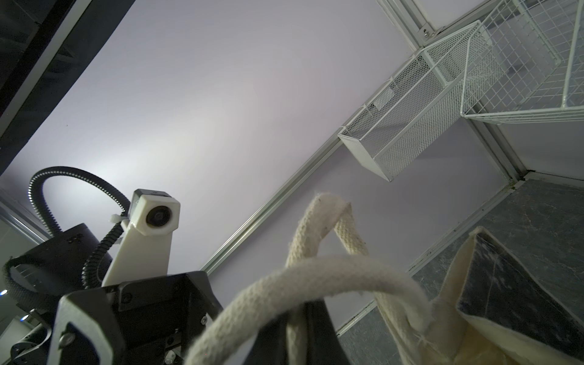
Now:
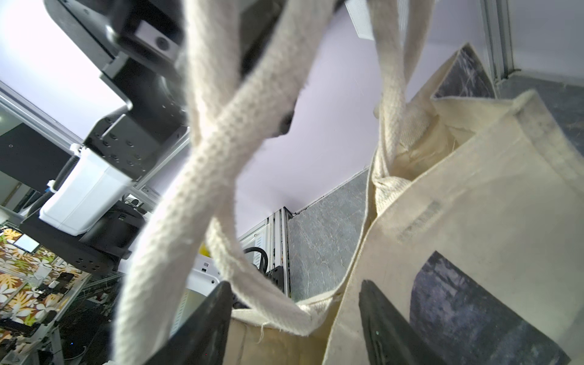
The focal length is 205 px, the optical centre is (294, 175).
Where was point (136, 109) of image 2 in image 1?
moved
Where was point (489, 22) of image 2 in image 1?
[483, 137]
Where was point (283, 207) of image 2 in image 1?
hidden
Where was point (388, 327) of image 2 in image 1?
on the gripper
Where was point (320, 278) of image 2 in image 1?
out of view
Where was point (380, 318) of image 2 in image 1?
on the gripper
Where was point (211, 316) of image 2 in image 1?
on the gripper
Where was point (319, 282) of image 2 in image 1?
out of view
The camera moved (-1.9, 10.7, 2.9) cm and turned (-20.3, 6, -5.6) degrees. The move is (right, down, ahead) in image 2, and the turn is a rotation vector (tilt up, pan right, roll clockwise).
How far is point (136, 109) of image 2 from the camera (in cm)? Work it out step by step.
Same point in image 1: it moved, so can't triangulate
Depth by eye ≈ 18.0 cm
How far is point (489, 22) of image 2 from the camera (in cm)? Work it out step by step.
Same point in image 1: (483, 137)
Lens distortion: small, but non-square pixels can throw off triangulation
Depth by eye ≈ 48.4 cm
